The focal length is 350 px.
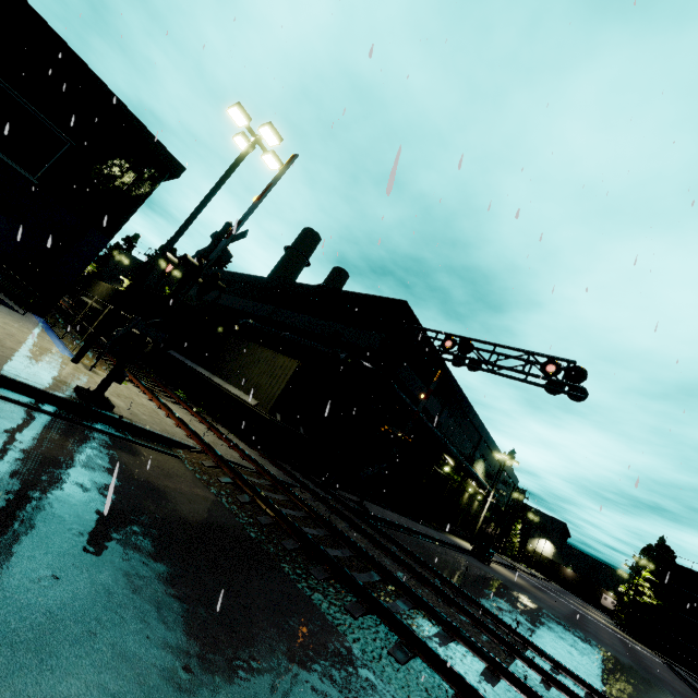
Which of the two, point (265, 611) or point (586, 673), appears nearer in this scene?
point (265, 611)

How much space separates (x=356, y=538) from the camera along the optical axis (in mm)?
10055

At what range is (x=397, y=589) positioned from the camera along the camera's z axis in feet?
23.6

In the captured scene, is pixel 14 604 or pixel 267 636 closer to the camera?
pixel 14 604

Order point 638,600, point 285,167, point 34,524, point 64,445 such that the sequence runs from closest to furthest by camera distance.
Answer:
1. point 34,524
2. point 64,445
3. point 285,167
4. point 638,600

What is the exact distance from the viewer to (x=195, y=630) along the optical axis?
10.7ft

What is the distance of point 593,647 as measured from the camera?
17.8m

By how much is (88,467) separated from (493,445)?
40.4 m

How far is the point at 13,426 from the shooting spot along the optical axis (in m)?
5.07

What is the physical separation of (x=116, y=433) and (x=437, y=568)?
12764 millimetres

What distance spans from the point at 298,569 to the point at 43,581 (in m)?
3.69

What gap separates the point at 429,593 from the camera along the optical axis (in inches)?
344

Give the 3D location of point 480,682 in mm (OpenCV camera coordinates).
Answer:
(2021, 5124, 5367)

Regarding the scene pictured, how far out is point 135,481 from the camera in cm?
566

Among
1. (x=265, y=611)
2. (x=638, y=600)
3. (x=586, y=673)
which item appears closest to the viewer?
(x=265, y=611)

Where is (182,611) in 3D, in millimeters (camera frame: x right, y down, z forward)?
(-1627, 2566, 3414)

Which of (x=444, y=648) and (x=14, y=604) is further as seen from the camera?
(x=444, y=648)

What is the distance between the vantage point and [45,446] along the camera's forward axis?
16.6 ft

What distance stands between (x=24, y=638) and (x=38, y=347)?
10.1m

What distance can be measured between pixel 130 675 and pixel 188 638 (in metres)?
0.69

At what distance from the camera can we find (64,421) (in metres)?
6.40

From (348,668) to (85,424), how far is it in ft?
20.0

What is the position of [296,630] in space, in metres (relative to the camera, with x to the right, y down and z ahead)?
(-0.64, 3.39, 4.19)
